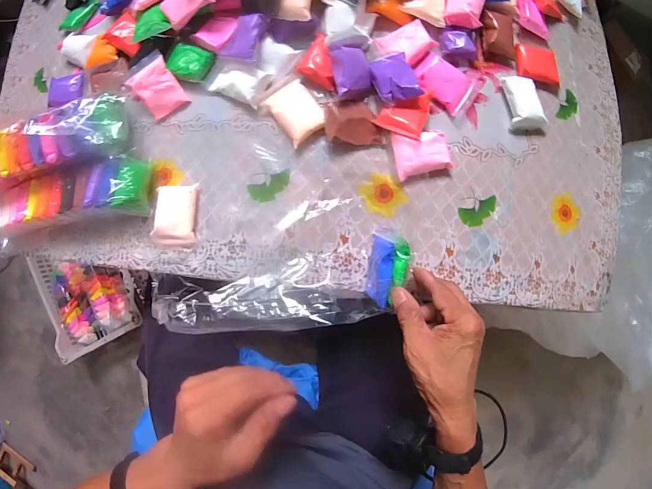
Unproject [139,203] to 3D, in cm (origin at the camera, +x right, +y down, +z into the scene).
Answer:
(-20.3, -4.7, 37.3)

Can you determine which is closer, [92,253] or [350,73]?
[350,73]

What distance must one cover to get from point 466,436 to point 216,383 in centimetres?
22.8

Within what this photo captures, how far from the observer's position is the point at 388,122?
0.367 m

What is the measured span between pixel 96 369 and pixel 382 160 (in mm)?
1169

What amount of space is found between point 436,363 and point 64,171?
45.8cm

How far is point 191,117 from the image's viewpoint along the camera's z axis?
393 mm

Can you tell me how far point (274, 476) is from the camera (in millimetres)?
349

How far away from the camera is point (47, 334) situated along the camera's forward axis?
3.393 feet

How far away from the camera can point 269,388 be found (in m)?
0.259

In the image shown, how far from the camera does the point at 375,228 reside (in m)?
0.397

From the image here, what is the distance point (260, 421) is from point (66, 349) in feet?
3.193

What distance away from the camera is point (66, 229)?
0.402m

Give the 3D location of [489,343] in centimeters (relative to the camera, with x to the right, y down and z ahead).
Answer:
(48.6, 27.7, 99.5)

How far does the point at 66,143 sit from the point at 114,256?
15.4cm

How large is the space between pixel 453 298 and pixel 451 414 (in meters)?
0.104

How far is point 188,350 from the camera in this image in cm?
45.5

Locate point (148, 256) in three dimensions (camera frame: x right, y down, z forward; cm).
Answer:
(-20.8, 1.2, 40.4)

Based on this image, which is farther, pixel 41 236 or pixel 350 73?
pixel 41 236

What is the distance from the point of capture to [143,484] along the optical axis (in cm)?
24.5
